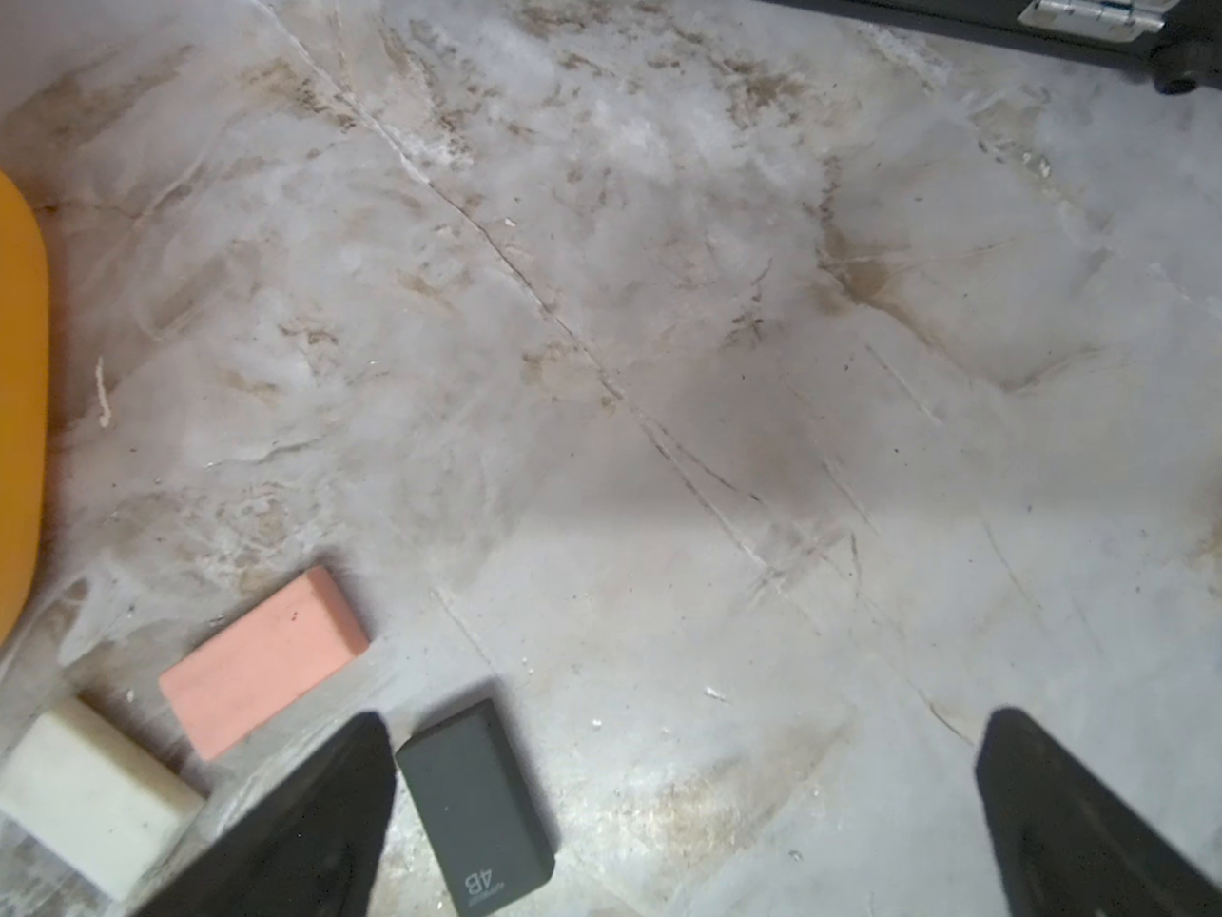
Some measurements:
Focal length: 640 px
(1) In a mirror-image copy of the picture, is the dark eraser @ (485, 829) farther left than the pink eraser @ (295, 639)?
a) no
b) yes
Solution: b
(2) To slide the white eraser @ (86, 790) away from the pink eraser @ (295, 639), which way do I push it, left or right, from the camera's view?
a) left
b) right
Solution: a
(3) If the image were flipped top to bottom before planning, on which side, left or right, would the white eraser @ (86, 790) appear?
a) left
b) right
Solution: a
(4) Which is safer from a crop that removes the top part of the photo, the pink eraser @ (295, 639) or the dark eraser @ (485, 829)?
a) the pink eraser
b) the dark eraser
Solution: b
